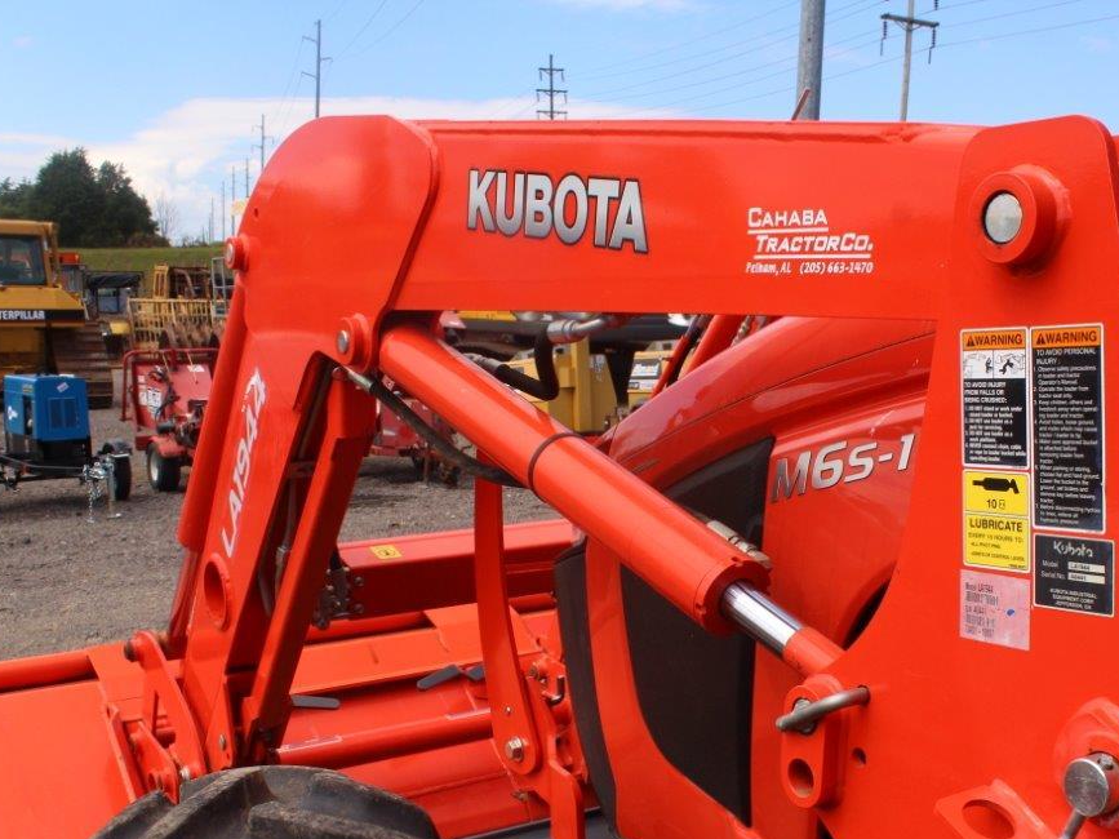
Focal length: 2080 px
the loader arm distance from viewpoint: 1.99 metres.
distance from camera to the safety warning label @ (x=1069, y=427): 1.87 metres.
excess range of the point at (x=422, y=235) relative to the point at (x=849, y=799): 0.50 metres.
camera-to-point at (x=1028, y=154) distance: 1.89 metres.
